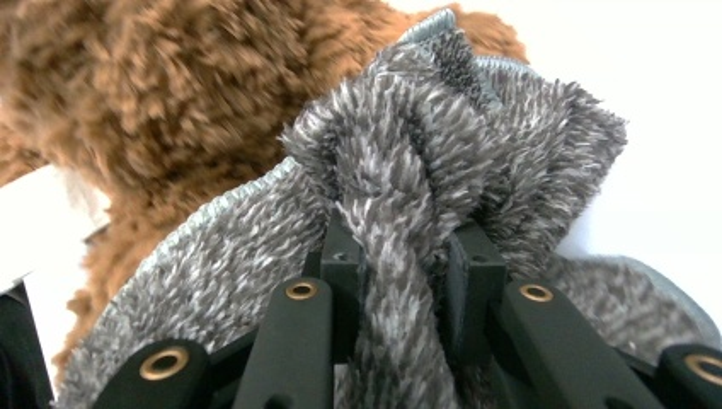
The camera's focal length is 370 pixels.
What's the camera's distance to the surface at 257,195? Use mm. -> 96
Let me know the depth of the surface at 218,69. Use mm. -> 118
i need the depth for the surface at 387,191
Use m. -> 0.083
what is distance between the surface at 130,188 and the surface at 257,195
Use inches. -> 2.4
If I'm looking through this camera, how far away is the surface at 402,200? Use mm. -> 82
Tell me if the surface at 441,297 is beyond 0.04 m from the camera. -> yep
